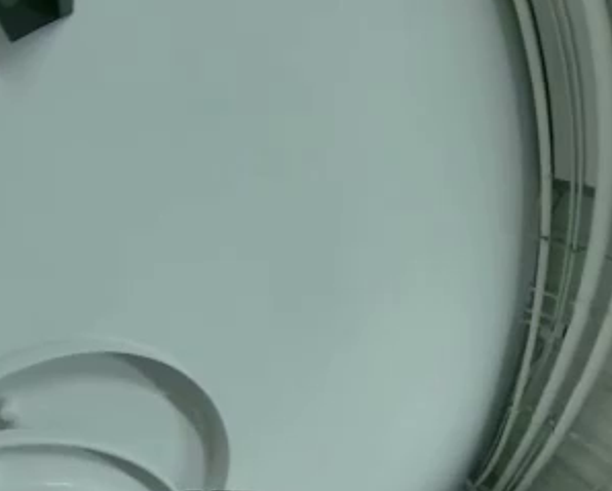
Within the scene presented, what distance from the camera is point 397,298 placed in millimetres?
793

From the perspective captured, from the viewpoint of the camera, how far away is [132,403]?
24.8cm

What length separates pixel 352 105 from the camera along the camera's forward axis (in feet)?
2.113

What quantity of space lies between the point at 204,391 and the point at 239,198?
284 millimetres

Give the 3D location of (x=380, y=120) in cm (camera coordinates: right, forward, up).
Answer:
(16.4, 70.7, 26.8)

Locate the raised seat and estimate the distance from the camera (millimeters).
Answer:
(62, 438), 191 millimeters

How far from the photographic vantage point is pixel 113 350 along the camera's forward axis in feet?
0.722

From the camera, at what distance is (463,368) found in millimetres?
1259

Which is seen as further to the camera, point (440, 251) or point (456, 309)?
point (456, 309)

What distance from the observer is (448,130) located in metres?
0.901

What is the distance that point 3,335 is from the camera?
225 mm

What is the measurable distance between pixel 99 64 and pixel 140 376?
37.5cm

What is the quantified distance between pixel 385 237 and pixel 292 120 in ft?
1.082

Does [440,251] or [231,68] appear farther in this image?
[440,251]

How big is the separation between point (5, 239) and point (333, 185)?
520 mm

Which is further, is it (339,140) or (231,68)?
(339,140)

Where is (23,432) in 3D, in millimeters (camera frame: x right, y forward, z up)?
(-248, 165, -157)

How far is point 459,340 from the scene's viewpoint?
1.147m
